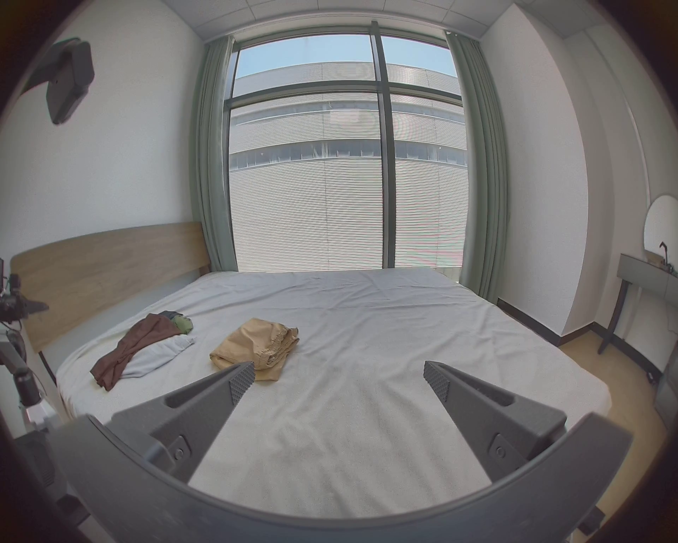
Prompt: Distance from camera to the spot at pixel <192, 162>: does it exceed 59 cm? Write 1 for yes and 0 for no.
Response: 1

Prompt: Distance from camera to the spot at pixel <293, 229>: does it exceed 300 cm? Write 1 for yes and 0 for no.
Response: 0

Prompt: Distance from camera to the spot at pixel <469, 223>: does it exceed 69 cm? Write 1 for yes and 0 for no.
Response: 1

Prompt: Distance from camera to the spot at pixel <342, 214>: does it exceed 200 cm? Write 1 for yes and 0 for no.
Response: 0

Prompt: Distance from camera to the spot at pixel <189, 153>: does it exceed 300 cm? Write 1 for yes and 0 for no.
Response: 0

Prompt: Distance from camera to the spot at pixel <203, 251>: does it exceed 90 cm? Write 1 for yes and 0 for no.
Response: 1

